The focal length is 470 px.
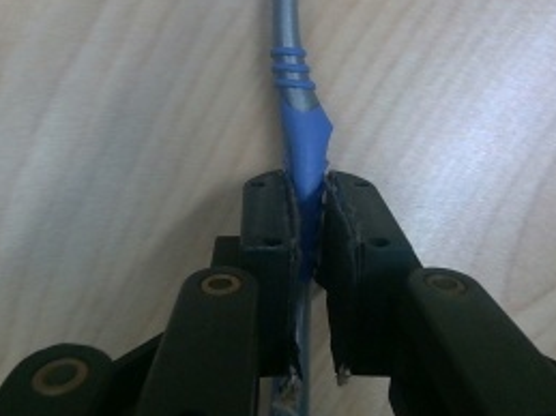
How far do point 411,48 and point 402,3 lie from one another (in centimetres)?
1.1

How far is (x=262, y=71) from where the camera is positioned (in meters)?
0.109

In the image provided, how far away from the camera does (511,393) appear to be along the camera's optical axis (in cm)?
5.3

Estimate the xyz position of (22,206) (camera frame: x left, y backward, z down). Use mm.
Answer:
(61, -109, 0)

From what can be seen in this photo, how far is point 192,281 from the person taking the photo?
7.2 cm

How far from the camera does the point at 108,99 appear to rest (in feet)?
0.354

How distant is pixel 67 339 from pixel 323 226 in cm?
6.9

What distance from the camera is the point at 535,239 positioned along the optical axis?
11.3cm

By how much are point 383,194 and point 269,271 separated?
0.046 metres

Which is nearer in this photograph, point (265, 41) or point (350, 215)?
point (350, 215)

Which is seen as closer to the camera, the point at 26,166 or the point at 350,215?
the point at 350,215

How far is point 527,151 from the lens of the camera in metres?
0.112

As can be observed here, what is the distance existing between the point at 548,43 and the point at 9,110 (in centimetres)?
12.8

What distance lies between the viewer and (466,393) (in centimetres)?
5.4

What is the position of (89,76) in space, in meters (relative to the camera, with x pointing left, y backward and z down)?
(0.045, -0.107, -0.031)

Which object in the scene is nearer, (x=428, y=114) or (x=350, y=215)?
(x=350, y=215)

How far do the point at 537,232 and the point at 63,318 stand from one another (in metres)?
0.116

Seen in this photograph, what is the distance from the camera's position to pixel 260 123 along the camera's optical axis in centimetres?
10.9

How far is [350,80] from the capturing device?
4.31 inches

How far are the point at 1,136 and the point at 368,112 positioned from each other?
87mm

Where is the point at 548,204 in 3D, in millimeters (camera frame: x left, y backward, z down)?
(-64, -113, -1)
